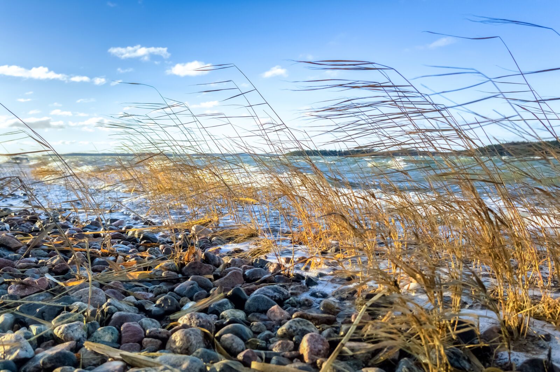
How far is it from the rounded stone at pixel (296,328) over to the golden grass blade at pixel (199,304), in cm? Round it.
29 cm
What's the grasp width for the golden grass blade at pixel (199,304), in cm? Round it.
2 cm
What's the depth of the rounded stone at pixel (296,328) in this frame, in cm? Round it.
111 cm
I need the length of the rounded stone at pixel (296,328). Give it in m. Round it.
0.09 m
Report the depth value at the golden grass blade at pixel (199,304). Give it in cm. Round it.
126 cm
